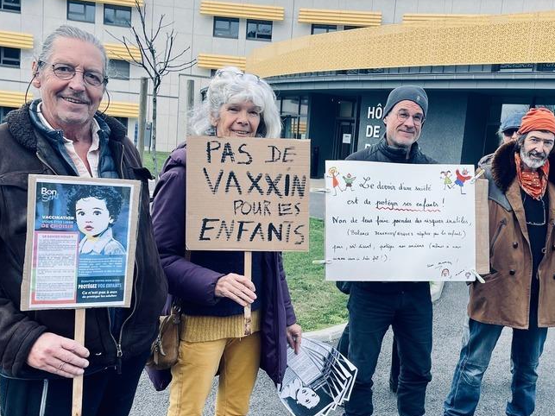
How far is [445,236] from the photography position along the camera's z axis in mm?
3393

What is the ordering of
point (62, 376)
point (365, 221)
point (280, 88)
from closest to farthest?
point (62, 376) < point (365, 221) < point (280, 88)

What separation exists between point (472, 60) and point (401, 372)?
15.6 metres

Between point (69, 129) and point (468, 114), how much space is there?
18.2 metres

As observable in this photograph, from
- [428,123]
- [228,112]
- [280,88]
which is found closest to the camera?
[228,112]

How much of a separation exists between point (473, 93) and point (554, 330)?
46.3ft

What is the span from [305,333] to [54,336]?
11.9 feet

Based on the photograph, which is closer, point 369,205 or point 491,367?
point 369,205

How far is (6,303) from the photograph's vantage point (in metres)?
1.93

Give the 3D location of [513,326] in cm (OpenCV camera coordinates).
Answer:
(150, 76, 347)

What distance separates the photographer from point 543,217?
11.8ft

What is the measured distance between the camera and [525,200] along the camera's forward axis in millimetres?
3565

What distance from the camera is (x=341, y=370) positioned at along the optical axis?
3.13 meters

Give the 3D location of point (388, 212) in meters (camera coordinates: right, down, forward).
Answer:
(0.67, 0.03, 3.35)

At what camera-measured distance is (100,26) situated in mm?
36287

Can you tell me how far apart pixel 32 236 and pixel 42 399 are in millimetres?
565

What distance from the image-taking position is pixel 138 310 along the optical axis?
2187 millimetres

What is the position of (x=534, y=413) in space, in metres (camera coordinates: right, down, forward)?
(1.95, 1.56, 4.08)

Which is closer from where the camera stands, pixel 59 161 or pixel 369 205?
pixel 59 161

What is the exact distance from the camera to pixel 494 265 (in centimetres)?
358

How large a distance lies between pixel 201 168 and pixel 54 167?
0.70 m

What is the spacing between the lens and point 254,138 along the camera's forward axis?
2628 millimetres

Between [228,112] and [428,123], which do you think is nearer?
[228,112]
